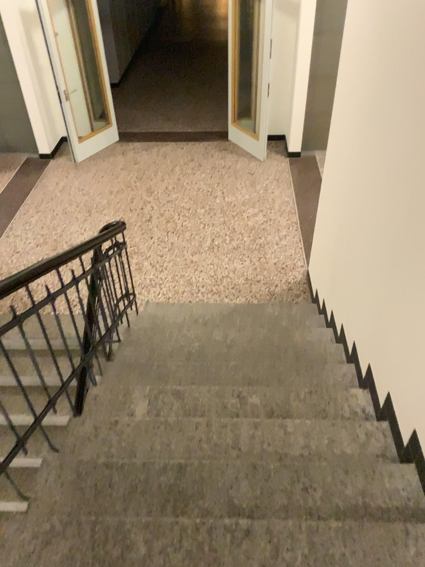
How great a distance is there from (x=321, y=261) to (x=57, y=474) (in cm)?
285

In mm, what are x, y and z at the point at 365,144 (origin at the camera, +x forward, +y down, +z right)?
(2705, -771, 888)

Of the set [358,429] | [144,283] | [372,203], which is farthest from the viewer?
[144,283]

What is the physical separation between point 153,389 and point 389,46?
84.9 inches

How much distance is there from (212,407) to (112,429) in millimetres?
517

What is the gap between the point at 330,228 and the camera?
370 cm

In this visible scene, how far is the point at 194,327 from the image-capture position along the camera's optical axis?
141 inches

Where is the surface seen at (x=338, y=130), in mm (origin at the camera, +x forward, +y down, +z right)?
(3369, -1056, 915)

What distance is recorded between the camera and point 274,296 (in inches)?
171

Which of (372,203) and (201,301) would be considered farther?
(201,301)

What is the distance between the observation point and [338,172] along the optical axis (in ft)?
11.2

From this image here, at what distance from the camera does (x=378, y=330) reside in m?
2.41

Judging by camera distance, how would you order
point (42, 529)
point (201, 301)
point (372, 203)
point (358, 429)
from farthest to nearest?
point (201, 301)
point (372, 203)
point (358, 429)
point (42, 529)

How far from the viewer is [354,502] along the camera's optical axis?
1.78 m

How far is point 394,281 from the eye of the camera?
2.22 meters

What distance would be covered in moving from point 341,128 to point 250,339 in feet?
5.32

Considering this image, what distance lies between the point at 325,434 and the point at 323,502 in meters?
0.48

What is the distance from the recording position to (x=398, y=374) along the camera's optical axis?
85.3 inches

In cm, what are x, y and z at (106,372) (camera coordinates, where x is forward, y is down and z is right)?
(284, 57, -64)

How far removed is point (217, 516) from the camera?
66.7 inches

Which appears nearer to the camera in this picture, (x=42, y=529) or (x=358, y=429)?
(x=42, y=529)

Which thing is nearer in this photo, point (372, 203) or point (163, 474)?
point (163, 474)

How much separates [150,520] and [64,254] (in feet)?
4.42
